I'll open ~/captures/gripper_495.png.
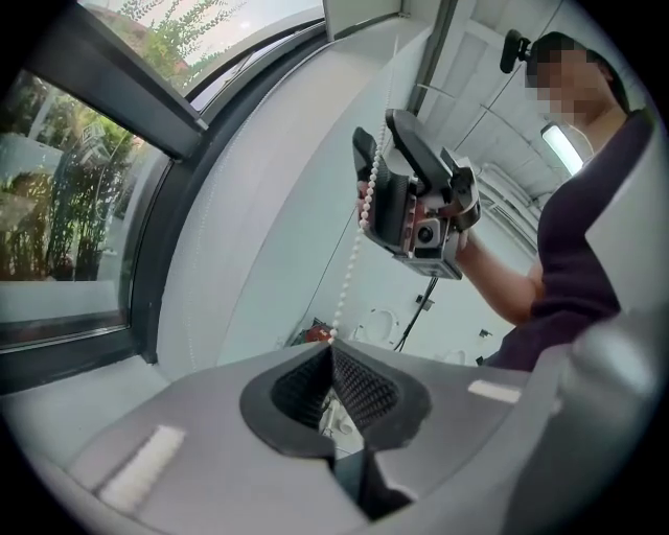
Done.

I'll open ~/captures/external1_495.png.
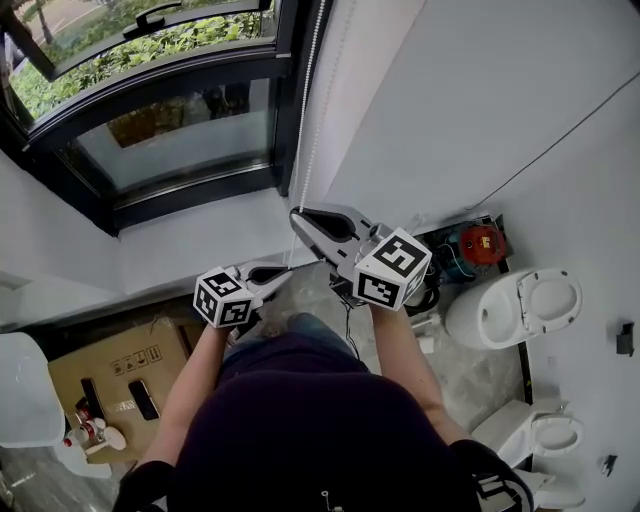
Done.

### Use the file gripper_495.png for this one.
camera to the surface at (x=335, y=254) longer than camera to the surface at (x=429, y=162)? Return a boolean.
true

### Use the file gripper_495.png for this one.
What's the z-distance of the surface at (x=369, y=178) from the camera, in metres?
0.146

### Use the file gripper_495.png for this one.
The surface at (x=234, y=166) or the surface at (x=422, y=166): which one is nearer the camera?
surface at (x=422, y=166)

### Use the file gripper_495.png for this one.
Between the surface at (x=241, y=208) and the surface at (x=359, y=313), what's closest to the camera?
surface at (x=241, y=208)

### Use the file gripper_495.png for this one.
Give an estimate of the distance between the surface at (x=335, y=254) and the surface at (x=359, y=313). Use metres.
0.831

